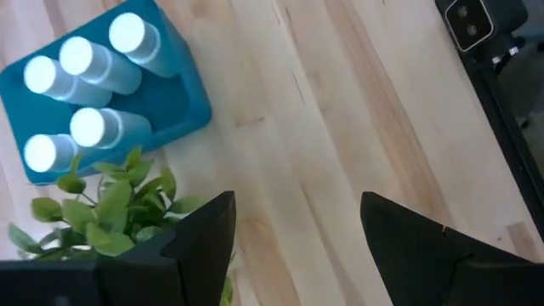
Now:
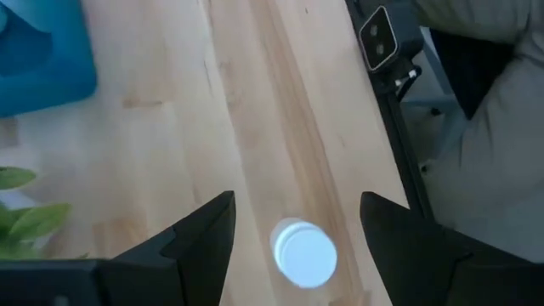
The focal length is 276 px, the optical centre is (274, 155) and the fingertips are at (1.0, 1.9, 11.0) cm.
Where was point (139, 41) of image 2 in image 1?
[236, 67]
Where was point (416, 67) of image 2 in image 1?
[517, 42]
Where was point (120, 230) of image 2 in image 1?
[252, 227]
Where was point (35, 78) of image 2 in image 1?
[181, 125]
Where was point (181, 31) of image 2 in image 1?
[269, 51]
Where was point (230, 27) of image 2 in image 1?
[311, 37]
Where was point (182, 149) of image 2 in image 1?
[287, 155]
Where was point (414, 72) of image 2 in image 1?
[515, 49]
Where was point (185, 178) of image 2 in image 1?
[294, 180]
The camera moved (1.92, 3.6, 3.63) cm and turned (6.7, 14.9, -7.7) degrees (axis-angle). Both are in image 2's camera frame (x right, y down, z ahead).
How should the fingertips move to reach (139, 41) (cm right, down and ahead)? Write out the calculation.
Same point in image 1: (236, 67)
Lens distortion: small
Corrected for the turn = (236, 67) rotated by (-6.7, -14.9, 7.7) degrees = (172, 88)
Shift in y = 88 − 41 = 47 px
Pixels from centre = 88 − 155 = -67 px
Depth = (focal length × move down − pixels from centre × move ahead) / shift = (276 × 3.6 − (-67) × 3.63) / 47 = (993.6 − (-243.21)) / 47 = 1236.81 / 47 = 26.3 cm
Right of the camera ≈ -13.0 cm
Down from the camera ≈ -11.1 cm
Offset = (right, down, depth) − fingertips = (-13.0, -11.1, 26.3) − (1.0, 1.9, 11.0) = (-14.0, -13.0, 15.3) cm
Between the fingers? no
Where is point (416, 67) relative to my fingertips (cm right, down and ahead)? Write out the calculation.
Same point in image 1: (517, 42)
Lens distortion: small
Corrected for the turn = (517, 42) rotated by (-6.7, -14.9, 7.7) degrees = (415, 116)
Shift in y = 116 − 67 = 49 px
Pixels from centre = 116 − 155 = -39 px
Depth = (focal length × move down − pixels from centre × move ahead) / shift = (276 × 3.6 − (-39) × 3.63) / 49 = (993.6 − (-141.57)) / 49 = 1135.17 / 49 = 23.2 cm
Right of the camera = (x − centre x) × depth / focal length = (416 − 274) × 23.2 / 276 = 11.9 cm
Down from the camera = (y − centre y) × depth / focal length = (67 − 155) × 23.2 / 276 = -7.4 cm
Offset = (right, down, depth) − fingertips = (11.9, -7.4, 23.2) − (1.0, 1.9, 11.0) = (10.9, -9.3, 12.2) cm
Between the fingers? no
